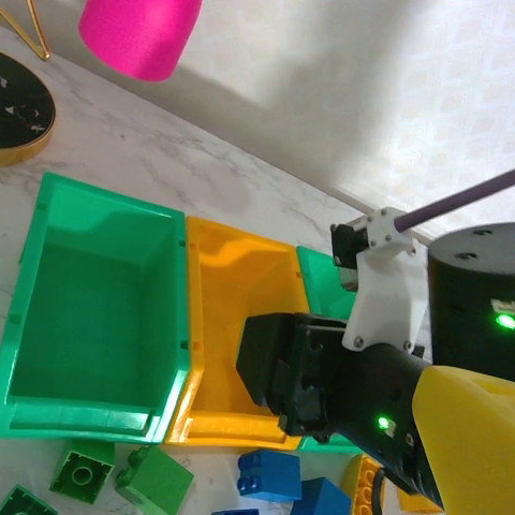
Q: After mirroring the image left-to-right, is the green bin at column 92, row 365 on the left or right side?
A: Right
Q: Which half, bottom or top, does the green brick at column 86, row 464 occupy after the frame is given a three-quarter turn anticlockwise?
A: Top
